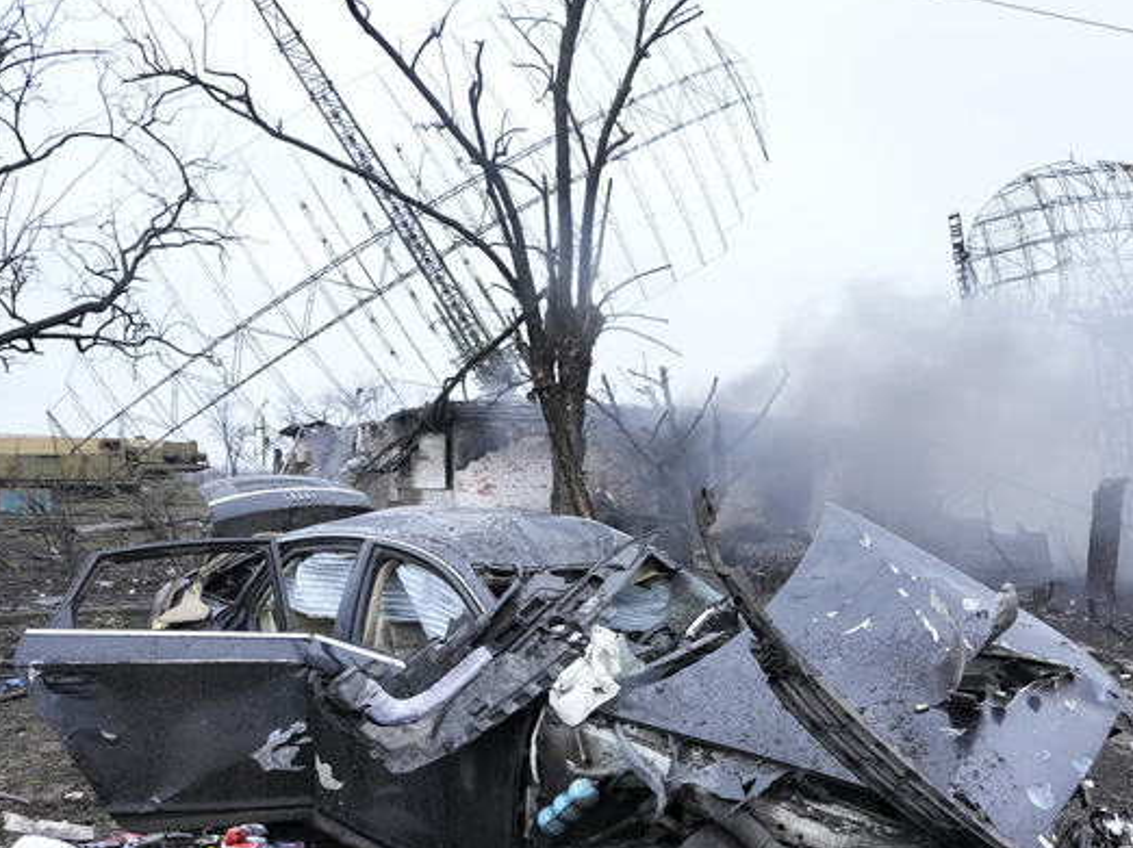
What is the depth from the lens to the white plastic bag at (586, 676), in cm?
289.5
